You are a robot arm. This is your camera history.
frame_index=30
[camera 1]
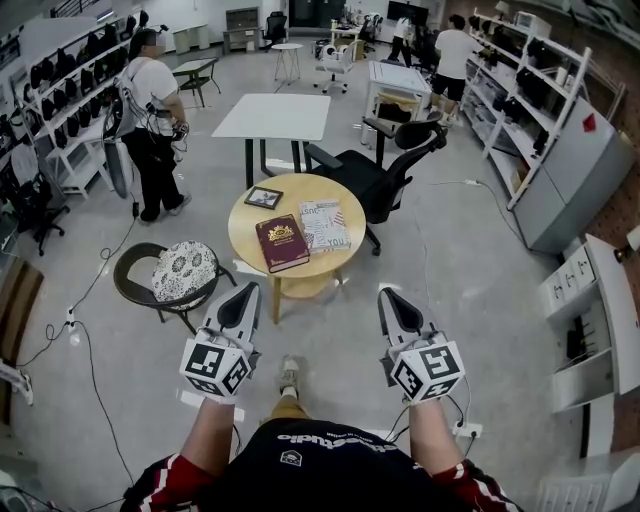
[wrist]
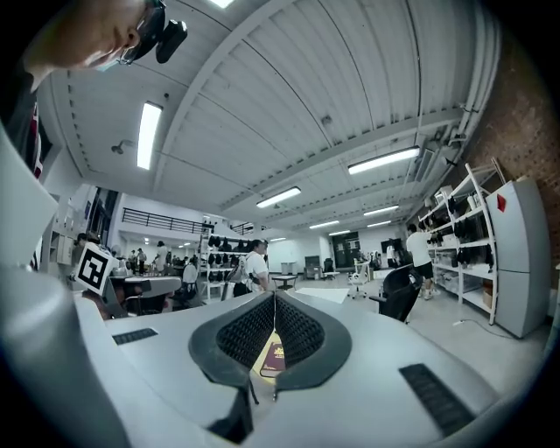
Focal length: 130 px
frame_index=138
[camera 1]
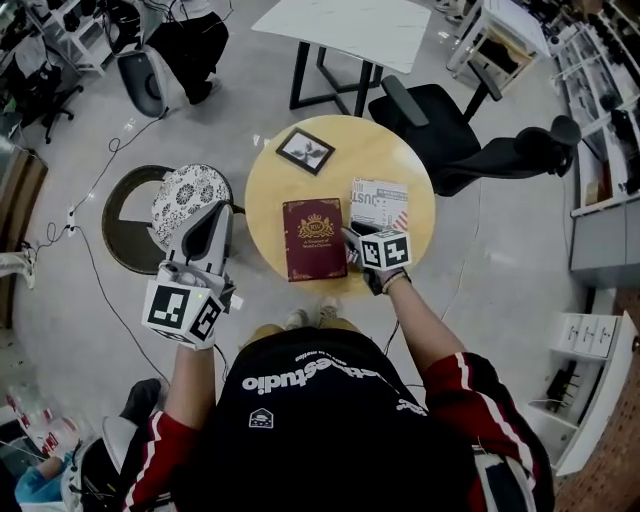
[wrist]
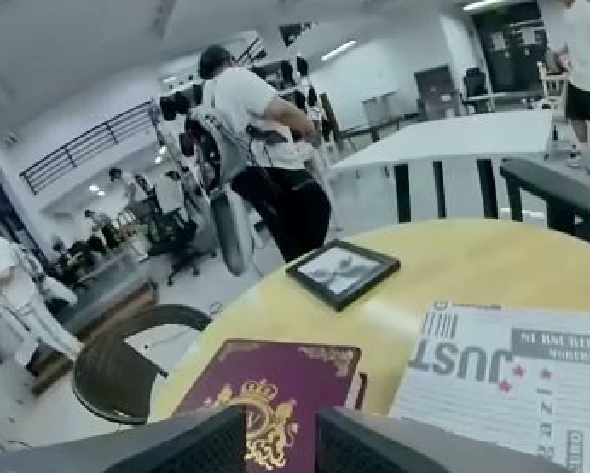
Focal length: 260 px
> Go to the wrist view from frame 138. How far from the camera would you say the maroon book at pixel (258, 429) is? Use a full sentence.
Seen from the camera, the maroon book at pixel (258, 429) lies at a depth of 0.15 m.
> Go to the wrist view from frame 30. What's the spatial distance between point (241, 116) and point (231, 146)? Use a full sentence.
The real-world distance between point (241, 116) and point (231, 146) is approximately 0.56 m.
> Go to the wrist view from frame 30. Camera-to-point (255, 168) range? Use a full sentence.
From where the picture was taken, point (255, 168) is about 2.41 m away.
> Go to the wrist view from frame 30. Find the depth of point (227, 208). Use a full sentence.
The camera sees point (227, 208) at a depth of 3.73 m.
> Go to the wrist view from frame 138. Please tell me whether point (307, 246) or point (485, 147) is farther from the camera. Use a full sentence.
Between point (485, 147) and point (307, 246), the one that lies farther from the camera is point (307, 246).
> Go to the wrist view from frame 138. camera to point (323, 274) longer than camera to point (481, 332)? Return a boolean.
True
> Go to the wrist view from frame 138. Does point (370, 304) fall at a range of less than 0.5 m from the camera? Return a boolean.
True
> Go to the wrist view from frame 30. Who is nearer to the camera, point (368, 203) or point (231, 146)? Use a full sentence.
Comparing how far point (368, 203) and point (231, 146) are from the camera, the nearer is point (231, 146).
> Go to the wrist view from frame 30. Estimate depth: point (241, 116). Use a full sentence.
The camera sees point (241, 116) at a depth of 1.37 m.
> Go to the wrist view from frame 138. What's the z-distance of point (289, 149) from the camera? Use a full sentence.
Point (289, 149) is at a depth of 1.27 m.
